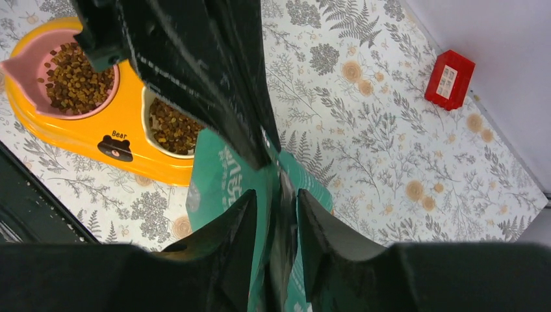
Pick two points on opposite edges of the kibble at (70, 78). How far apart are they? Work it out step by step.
Physical size ≈ 9.9 cm
Opposite edges: (46, 62), (103, 101)
Size in the image = √((103 − 46)² + (101 − 62)²) = 69 px
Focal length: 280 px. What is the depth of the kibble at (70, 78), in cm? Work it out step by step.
Depth = focal length × physical size ÷ size in the image = 280 × 9.9 ÷ 69 = 40.2 cm
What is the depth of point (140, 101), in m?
0.416
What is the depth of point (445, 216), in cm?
56.4
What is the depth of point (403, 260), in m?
0.032
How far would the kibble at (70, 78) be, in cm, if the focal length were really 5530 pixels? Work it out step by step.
Depth = focal length × physical size ÷ size in the image = 5530 × 9.9 ÷ 69 = 793.4 cm
